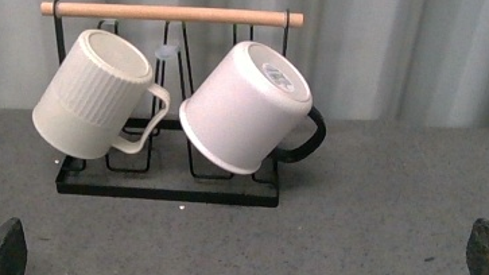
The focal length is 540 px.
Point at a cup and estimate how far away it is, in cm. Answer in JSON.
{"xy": [97, 88], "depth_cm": 46.1}
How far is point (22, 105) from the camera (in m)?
0.713
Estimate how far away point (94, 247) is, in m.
0.485
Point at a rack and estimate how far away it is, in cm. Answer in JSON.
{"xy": [169, 171], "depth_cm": 57.9}
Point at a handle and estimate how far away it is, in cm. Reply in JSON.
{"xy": [129, 146], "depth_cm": 52.6}
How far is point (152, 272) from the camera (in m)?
0.460
